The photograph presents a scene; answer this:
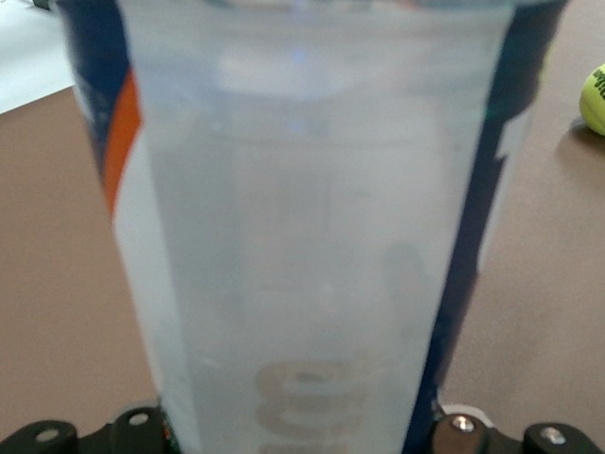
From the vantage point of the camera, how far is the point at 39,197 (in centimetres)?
34.6

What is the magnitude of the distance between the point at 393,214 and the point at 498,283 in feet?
0.794

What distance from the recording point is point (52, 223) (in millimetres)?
326

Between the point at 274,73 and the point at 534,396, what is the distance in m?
0.235

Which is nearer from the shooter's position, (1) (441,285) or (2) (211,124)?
(2) (211,124)

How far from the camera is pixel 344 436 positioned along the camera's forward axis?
0.090m

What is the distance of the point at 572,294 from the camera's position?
0.898 feet

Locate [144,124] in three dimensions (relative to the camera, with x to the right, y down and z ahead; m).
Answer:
(-0.021, -0.014, 0.065)

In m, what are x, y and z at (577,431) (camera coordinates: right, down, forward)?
(0.064, 0.048, 0.105)

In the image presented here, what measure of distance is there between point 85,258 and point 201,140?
10.69 inches

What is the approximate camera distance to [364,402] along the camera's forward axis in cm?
8.7

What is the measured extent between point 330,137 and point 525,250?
11.08 inches

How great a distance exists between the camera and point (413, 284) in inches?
3.02

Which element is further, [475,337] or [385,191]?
[475,337]

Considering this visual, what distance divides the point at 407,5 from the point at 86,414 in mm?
241

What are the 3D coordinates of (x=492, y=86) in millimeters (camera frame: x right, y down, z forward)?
(27, -20, 63)

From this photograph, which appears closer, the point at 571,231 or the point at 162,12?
the point at 162,12

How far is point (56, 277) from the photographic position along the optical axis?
293 mm

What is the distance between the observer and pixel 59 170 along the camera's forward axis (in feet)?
1.209

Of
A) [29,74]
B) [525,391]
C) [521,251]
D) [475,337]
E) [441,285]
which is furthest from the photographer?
[29,74]

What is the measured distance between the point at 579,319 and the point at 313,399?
0.238 meters

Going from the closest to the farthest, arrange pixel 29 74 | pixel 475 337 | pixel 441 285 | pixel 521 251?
pixel 441 285 → pixel 475 337 → pixel 521 251 → pixel 29 74

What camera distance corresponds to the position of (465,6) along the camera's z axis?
55mm
